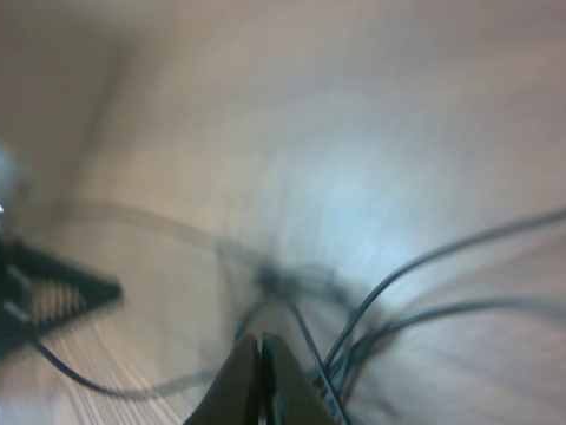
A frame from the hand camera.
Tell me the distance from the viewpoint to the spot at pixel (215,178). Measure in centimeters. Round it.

Depth: 37 centimeters.

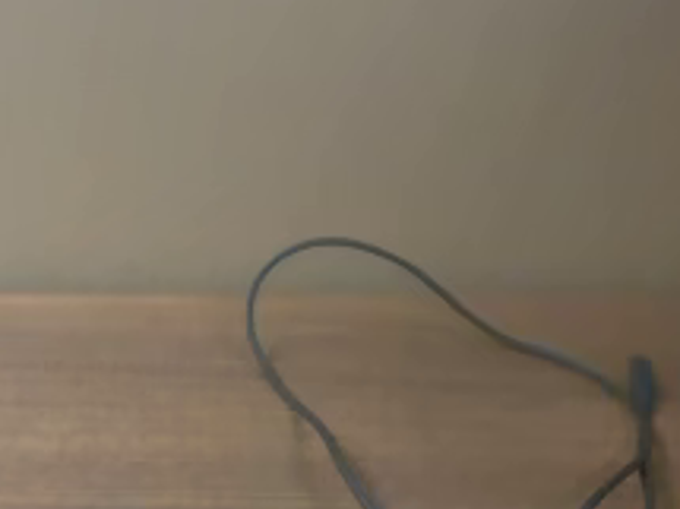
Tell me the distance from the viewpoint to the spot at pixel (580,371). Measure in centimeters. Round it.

Depth: 55 centimeters.

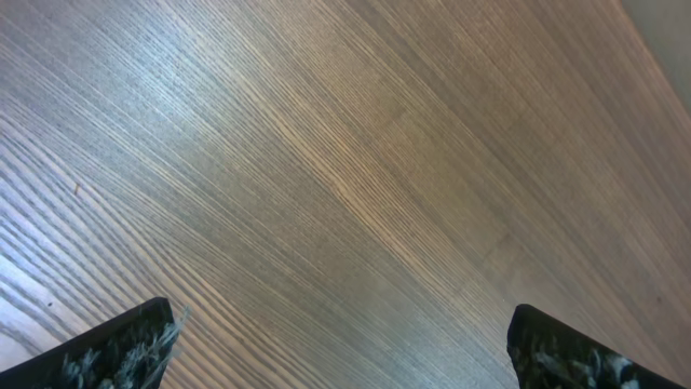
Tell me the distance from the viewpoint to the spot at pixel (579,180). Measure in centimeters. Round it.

Depth: 38 centimeters.

